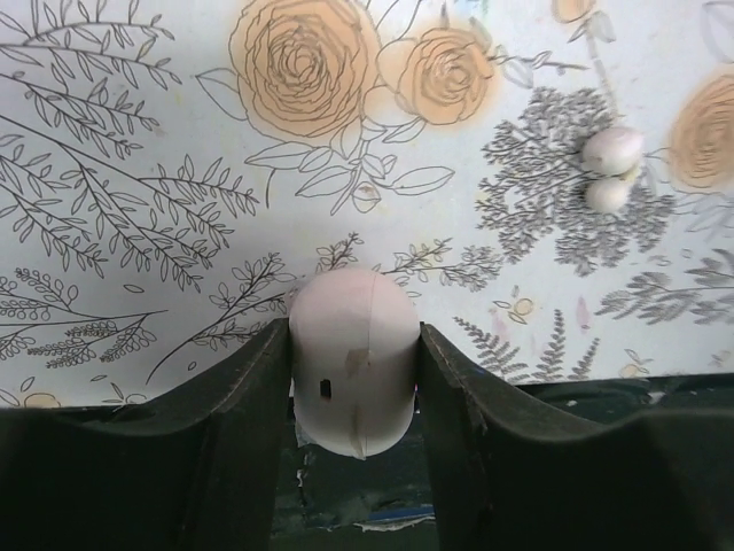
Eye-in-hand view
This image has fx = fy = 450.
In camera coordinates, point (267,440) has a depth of 0.11 m.
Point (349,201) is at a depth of 0.14 m.
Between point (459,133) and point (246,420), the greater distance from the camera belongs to point (459,133).
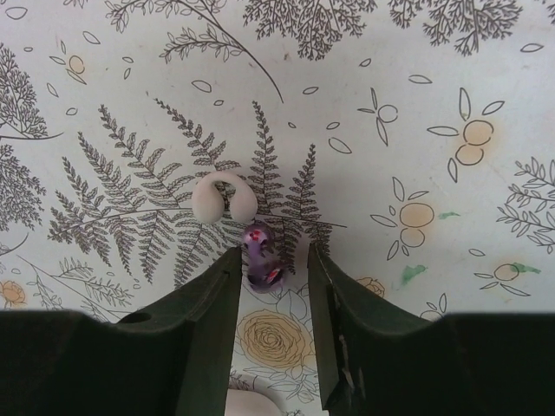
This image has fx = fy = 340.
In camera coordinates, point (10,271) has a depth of 0.21 m.
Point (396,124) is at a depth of 0.12 m.
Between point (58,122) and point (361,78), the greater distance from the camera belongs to point (58,122).
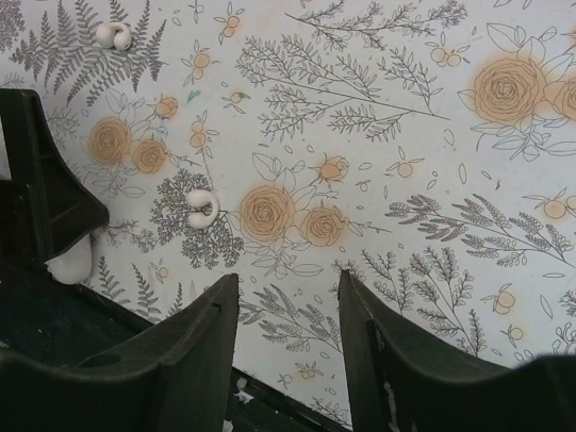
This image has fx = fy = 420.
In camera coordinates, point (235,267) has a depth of 0.30 m.
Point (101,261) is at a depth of 0.33 m.
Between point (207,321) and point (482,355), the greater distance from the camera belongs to point (482,355).
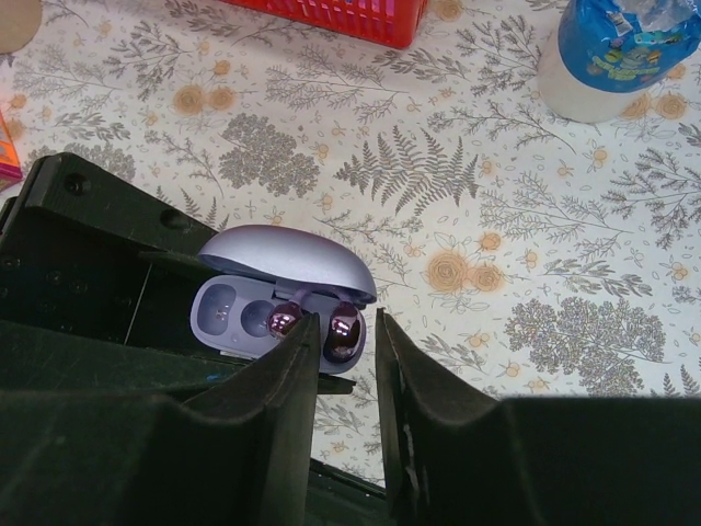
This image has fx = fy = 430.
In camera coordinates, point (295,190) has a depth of 0.49 m.
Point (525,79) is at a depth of 0.47 m.
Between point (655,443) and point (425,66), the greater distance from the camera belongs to point (425,66).
